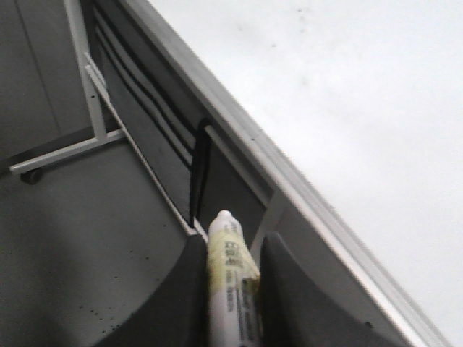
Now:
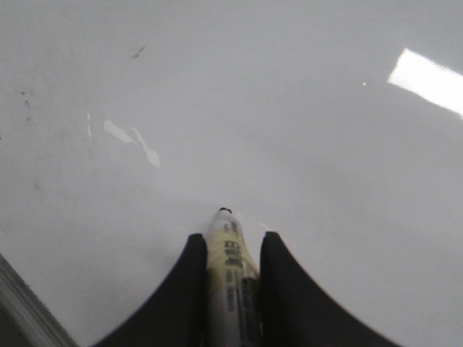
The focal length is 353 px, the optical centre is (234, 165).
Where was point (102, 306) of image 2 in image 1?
[357, 177]
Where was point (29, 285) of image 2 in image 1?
[290, 156]
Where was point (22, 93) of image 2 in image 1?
[299, 10]
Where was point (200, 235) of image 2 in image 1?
on the gripper
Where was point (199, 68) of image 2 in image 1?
out of view
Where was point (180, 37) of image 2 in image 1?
out of view
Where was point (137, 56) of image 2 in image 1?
out of view
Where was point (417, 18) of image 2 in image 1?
out of view
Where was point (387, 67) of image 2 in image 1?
out of view
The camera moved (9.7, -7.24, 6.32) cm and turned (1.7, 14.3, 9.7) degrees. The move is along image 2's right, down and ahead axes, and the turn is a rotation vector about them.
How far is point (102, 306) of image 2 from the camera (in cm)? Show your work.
In image 1: (357, 177)
Lens distortion: small
Corrected for the turn = (357, 177) rotated by (-1.7, -14.3, -9.7) degrees = (266, 174)
Parallax in x = 266 - 102 = 164 px
Pixels from centre = 266 - 234 = 32 px
Depth = (focal length * move right - pixels from centre * move ahead) / parallax = (353 * 9.7 - 32 * 6.32) / 164 = (3424.1 - 202.24) / 164 = 3221.86 / 164 = 19.6 cm
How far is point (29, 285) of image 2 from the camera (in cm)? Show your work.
In image 1: (290, 156)
Lens distortion: small
Corrected for the turn = (290, 156) rotated by (-1.7, -14.3, -9.7) degrees = (200, 165)
Parallax in x = 200 - 29 = 171 px
Pixels from centre = 200 - 234 = -34 px
Depth = (focal length * move right - pixels from centre * move ahead) / parallax = (353 * 9.7 - (-34) * 6.32) / 171 = (3424.1 - (-214.88)) / 171 = 3638.98 / 171 = 21.3 cm
